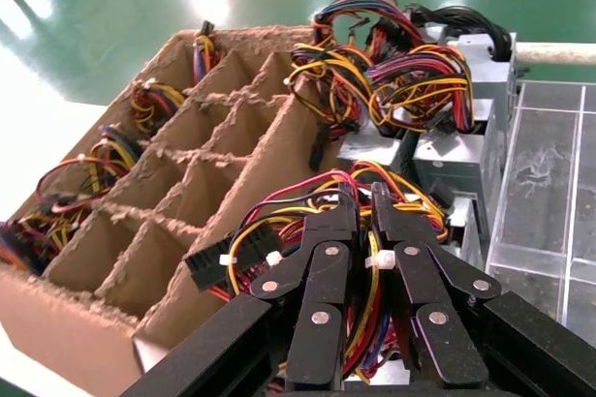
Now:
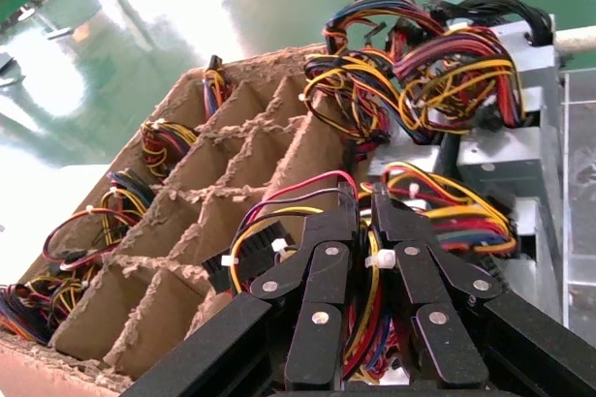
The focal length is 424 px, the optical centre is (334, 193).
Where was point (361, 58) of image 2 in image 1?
[343, 54]
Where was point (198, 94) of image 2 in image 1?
[187, 55]
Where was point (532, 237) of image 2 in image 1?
[462, 229]
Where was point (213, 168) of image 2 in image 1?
[198, 131]
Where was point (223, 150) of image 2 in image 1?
[208, 114]
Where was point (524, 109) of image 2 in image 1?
[474, 119]
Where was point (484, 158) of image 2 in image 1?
[435, 156]
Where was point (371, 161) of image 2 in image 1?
[341, 145]
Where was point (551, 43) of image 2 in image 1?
[509, 59]
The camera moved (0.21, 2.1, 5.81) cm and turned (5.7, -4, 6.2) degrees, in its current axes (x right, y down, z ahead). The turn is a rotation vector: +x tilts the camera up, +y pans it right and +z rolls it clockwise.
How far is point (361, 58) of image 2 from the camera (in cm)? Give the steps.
Same point in image 1: (343, 54)
Lens distortion: small
Corrected for the turn = (343, 54) rotated by (-5.7, 4, -6.2) degrees = (360, 97)
Disparity in y = 97 - 58 = 39 px
Pixels from centre = 97 - 193 = -96 px
Depth = (focal length · move down - pixels from centre · move ahead) / disparity = (424 · 2.1 - (-96) · 5.81) / 39 = (890.4 - (-557.76)) / 39 = 1448.16 / 39 = 37.1 cm
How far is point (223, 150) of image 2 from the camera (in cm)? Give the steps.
Same point in image 1: (208, 114)
Lens distortion: small
Corrected for the turn = (208, 114) rotated by (-5.7, 4, -6.2) degrees = (236, 170)
Disparity in y = 170 - 150 = 20 px
Pixels from centre = 170 - 193 = -23 px
Depth = (focal length · move down - pixels from centre · move ahead) / disparity = (424 · 2.1 - (-23) · 5.81) / 20 = (890.4 - (-133.63)) / 20 = 1024.03 / 20 = 51.2 cm
